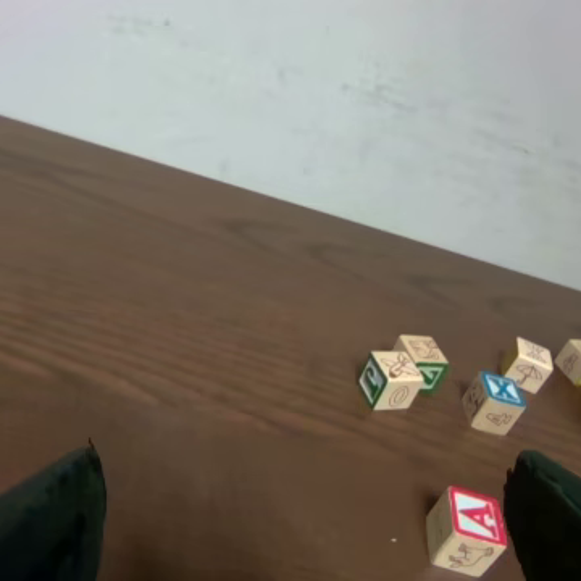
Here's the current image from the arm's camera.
Question: Without any mirroring error, which side of the gripper does the cube near (526, 365) show up on in the camera image, right or left?
Answer: right

Question: Hooking the block near (491, 402) and towing it rightward across the picture would take it which way, away from the centre or toward the centre?
Answer: away from the centre

Question: From the wrist camera's view, which side of the block near (491, 402) faces away from the gripper: right or left?
Answer: right

